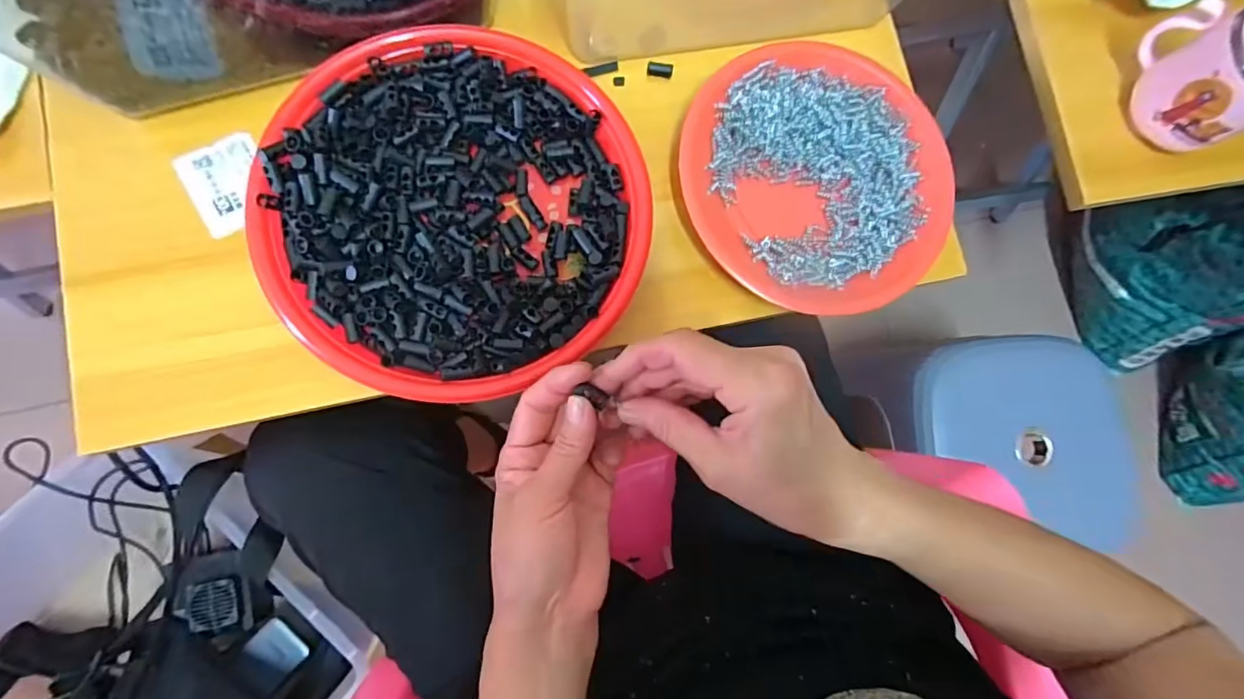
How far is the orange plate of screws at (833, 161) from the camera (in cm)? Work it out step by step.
Edges: (677, 175), (955, 175)
Real span ≈ 19.8 cm
Apparent span = 955 - 677 = 278 px
Focal length ≈ 540 px
Distance from the camera = focal length * real span / apparent span = 540 * 19.8 / 278 = 38.5 cm
